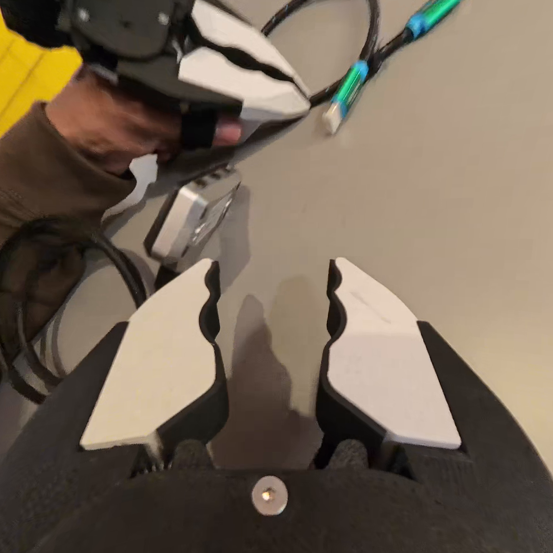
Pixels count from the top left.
Looking at this photo, is the spot at pixel column 168, row 450 farther from the camera than the spot at pixel column 257, row 225?
1) Yes
2) No
2) No
Estimate depth: the spot at pixel column 17, row 174.
1) 73 centimetres
2) 40 centimetres
3) 22 centimetres
3) 22 centimetres
Tell me whether the spot at pixel column 382, row 263 is closer to the camera than the spot at pixel column 110, row 105.
1) No
2) Yes
2) Yes
I'm checking: the spot at pixel column 41, row 313 further than 60 centimetres from the camera?
1) Yes
2) No
2) No
How far is the spot at pixel column 263, row 424 from where the picture was taken?
1) 17 centimetres
2) 8 centimetres
3) 35 centimetres
1) 17 centimetres
Checking: how far is the spot at pixel column 382, row 263 from the spot at pixel column 263, row 424?
1) 7 centimetres
2) 30 centimetres
3) 11 centimetres
4) 18 centimetres
3) 11 centimetres
